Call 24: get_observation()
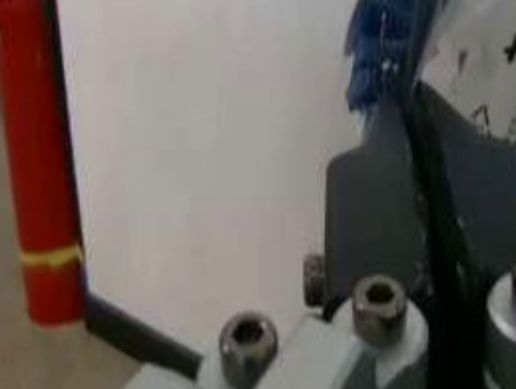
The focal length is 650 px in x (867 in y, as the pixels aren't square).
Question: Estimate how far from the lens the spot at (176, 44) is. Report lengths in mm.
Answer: 784

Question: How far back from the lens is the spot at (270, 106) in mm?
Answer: 698

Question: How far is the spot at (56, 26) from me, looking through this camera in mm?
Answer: 994

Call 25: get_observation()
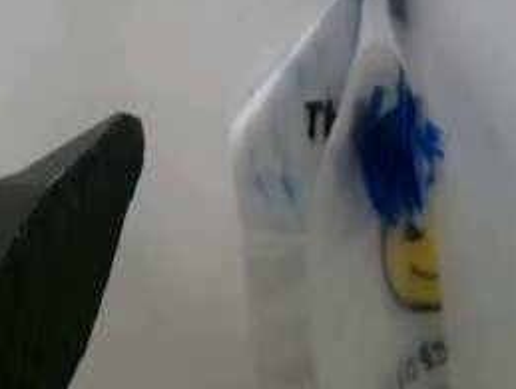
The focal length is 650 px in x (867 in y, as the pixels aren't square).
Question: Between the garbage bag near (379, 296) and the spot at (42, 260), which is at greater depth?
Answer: garbage bag near (379, 296)

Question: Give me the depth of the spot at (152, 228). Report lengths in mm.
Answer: 653

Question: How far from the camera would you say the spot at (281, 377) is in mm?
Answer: 594

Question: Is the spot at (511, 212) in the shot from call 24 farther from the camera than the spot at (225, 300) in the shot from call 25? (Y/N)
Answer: N

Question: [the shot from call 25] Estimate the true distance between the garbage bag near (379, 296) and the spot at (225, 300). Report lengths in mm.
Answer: 187

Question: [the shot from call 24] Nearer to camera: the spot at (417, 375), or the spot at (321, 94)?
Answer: spot at (417, 375)

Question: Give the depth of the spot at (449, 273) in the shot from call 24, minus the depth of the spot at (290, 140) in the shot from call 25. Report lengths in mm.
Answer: -455

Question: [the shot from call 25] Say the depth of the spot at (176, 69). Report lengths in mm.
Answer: 616

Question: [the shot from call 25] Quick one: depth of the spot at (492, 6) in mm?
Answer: 479

